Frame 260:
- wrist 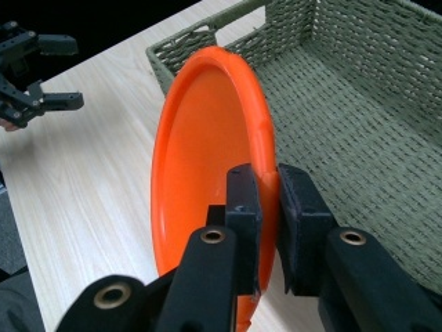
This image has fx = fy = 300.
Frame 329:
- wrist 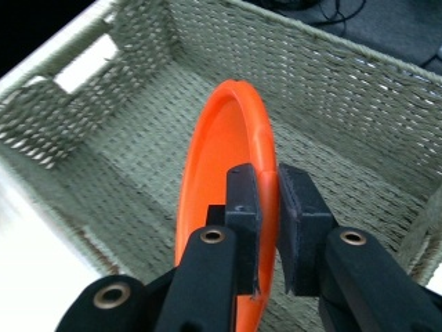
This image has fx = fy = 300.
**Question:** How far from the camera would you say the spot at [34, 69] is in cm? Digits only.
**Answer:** 31.3

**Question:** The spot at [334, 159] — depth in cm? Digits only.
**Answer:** 32.4

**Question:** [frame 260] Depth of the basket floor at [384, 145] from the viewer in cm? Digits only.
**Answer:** 35.9

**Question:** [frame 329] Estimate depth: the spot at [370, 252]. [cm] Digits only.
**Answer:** 6.1

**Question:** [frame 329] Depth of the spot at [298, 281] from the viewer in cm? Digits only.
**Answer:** 7.4

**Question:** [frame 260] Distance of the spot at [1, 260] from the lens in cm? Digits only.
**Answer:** 118.8

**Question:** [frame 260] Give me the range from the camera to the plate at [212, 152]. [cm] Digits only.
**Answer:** 20.3

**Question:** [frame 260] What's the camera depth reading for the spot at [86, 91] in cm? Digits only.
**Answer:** 51.1

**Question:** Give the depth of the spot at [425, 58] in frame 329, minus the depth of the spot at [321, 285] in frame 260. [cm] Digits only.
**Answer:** 126.1

